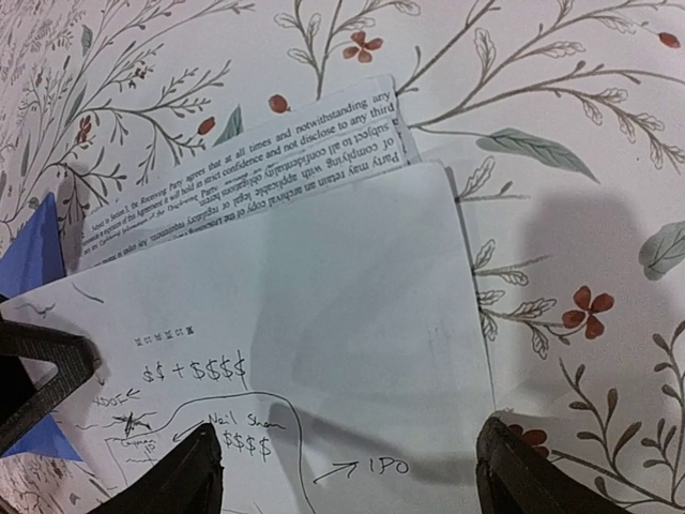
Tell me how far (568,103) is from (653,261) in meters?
0.050

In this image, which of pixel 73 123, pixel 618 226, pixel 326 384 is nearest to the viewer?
pixel 618 226

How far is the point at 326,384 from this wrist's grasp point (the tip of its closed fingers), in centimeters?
2.0

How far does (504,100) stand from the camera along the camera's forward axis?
89 millimetres

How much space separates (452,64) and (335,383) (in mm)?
101

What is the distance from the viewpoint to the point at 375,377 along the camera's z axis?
0.339 feet

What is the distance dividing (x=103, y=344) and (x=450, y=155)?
0.484 feet

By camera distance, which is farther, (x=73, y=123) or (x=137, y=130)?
(x=73, y=123)

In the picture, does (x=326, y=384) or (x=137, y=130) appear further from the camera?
(x=137, y=130)

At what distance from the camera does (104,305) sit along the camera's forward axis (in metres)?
0.123

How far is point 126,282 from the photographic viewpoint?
0.122 m

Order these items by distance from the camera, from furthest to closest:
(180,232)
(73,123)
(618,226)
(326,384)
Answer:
(73,123), (180,232), (326,384), (618,226)

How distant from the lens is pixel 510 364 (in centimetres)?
9.2

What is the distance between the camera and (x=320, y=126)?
0.353ft

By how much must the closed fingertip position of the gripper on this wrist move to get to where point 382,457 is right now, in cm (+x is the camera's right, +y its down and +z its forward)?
(1.1, 1.2, 1.1)

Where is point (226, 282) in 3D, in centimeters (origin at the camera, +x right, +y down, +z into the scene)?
(-3.8, 0.9, 11.4)

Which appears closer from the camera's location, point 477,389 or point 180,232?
point 477,389

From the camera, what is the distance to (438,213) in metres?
0.096

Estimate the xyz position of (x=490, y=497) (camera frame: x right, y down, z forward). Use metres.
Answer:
(0.039, 0.065, 0.078)

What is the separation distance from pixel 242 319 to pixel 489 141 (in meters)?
0.092

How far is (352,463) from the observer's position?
0.107m

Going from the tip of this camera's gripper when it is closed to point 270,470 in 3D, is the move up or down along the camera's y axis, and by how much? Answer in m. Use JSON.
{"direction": "down", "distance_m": 0.026}

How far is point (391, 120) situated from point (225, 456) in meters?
0.133

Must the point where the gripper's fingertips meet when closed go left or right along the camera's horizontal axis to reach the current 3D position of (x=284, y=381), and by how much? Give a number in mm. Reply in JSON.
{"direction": "left", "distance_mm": 21}

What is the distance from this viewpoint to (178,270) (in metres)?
0.118

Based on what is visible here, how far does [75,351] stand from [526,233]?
162 mm

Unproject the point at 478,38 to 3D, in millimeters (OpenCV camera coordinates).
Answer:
(40, -64, 90)
